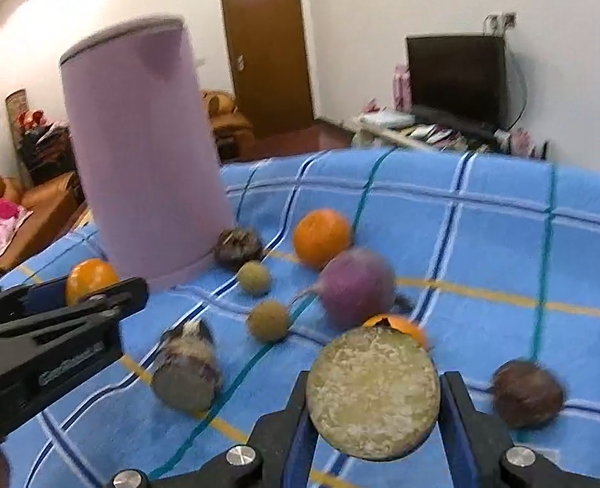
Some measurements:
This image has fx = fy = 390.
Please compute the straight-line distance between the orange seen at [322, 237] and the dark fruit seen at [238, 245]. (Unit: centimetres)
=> around 7.6cm
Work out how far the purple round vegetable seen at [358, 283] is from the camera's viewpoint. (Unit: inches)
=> around 8.6in
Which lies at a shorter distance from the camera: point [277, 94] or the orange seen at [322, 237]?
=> the orange seen at [322, 237]
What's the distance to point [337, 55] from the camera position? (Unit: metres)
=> around 3.462m
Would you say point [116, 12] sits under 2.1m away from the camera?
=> no
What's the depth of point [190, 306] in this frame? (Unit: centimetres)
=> around 29.6cm
